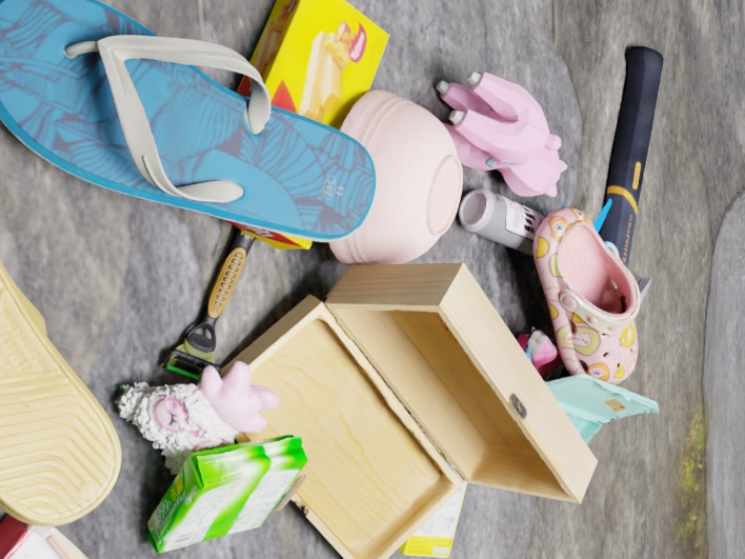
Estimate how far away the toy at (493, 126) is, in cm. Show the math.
Opposite edges: (436, 84), (555, 195)
Actual size across the line of sight: about 15.0 cm
Size in pixels = sqrt((555 - 436)^2 + (195 - 84)^2) = 163 px
Focal length: about 970 px
Depth = focal length * actual size / size in pixels = 970 * 15.0 / 163 = 89.3 cm
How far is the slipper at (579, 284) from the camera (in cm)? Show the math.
Opposite edges: (568, 207), (615, 383)
Actual size across the line of sight: about 17.8 cm
Size in pixels = sqrt((615 - 568)^2 + (383 - 207)^2) = 182 px
Depth = focal length * actual size / size in pixels = 970 * 17.8 / 182 = 94.9 cm
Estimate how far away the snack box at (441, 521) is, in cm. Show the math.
Opposite edges: (466, 483), (401, 554)
Actual size across the line of sight: about 9.2 cm
Size in pixels = sqrt((466 - 401)^2 + (554 - 483)^2) = 96 px
Depth = focal length * actual size / size in pixels = 970 * 9.2 / 96 = 93.0 cm
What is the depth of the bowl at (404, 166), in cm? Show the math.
Opposite edges: (386, 91), (386, 263)
Actual size across the line of sight: about 14.2 cm
Size in pixels = 263 - 91 = 172 px
Depth = focal length * actual size / size in pixels = 970 * 14.2 / 172 = 80.1 cm
